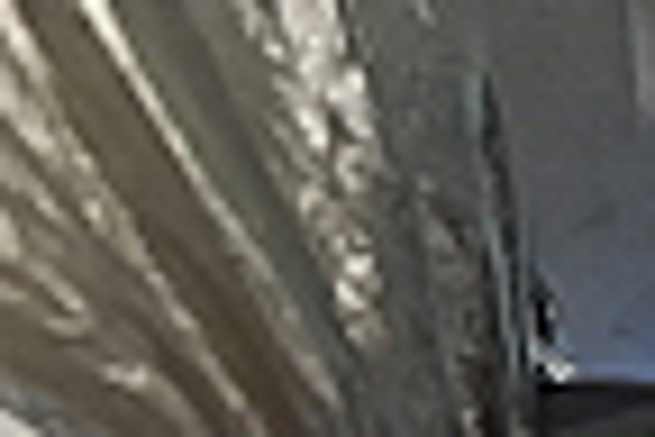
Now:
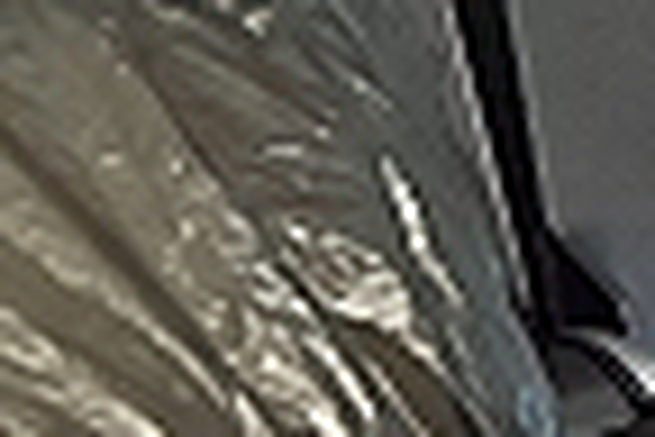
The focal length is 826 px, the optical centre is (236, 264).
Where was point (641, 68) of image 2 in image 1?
[589, 60]
